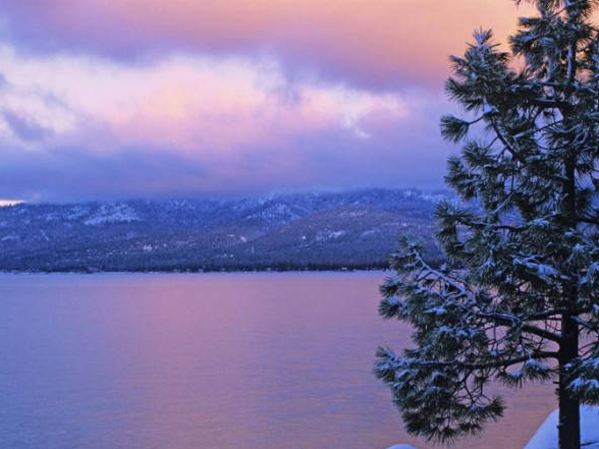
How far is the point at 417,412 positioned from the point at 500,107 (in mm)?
6611

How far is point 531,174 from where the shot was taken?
604 inches

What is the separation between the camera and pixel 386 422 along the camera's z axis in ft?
128

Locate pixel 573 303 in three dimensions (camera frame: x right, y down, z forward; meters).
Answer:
(5.60, 1.62, 15.20)

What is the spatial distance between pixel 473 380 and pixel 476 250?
317 cm

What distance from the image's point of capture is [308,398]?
45.8 m

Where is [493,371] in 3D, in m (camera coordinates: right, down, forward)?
(4.09, 3.07, 15.72)

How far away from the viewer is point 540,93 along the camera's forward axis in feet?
50.7

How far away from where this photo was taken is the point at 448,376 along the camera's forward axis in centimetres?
1556

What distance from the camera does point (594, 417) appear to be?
25786 millimetres

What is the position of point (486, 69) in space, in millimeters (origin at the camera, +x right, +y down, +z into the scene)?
(3779, -3108, 15096)

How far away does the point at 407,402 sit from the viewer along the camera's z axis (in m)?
15.7

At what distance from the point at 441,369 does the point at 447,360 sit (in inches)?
11.2

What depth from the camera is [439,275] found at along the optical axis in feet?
51.9

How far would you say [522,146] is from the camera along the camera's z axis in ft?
49.8

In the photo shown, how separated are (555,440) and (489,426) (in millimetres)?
16179
